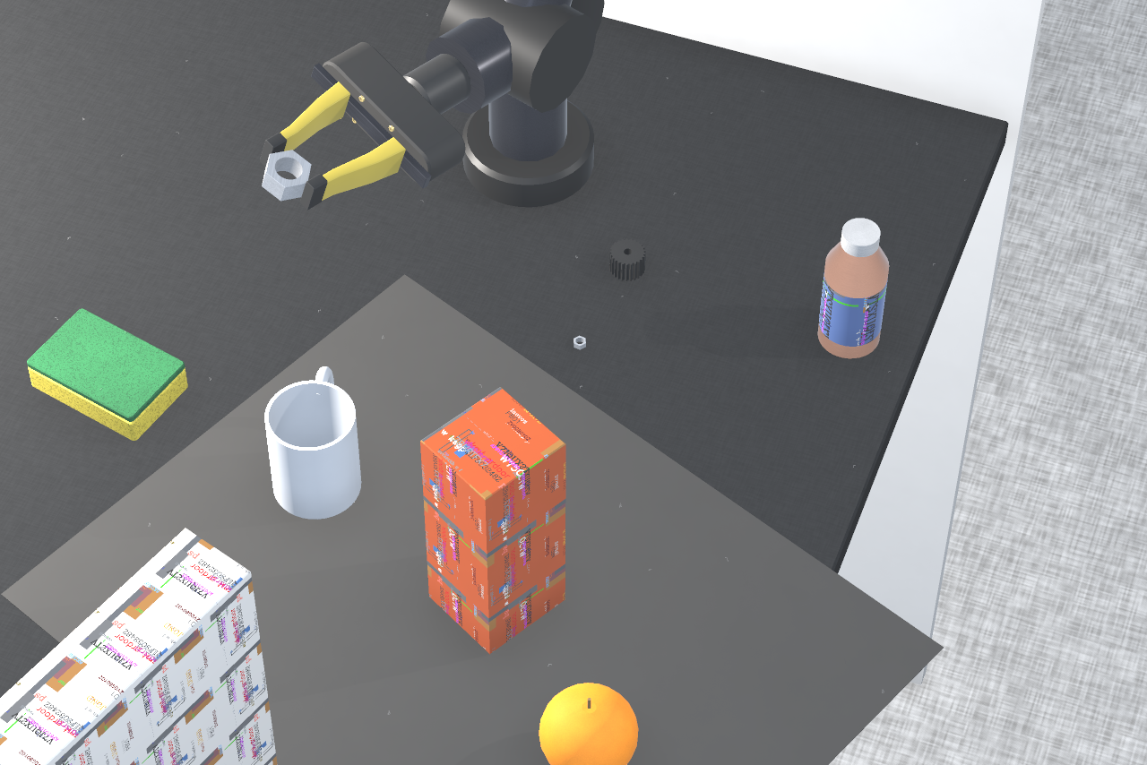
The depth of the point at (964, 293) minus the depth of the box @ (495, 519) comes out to 0.66 meters.
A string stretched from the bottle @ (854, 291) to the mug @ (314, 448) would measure 0.45 meters.
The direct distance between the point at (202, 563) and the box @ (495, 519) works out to 0.27 meters.
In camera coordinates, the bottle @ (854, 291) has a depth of 2.24 meters.
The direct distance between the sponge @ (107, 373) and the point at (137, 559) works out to 0.17 meters.
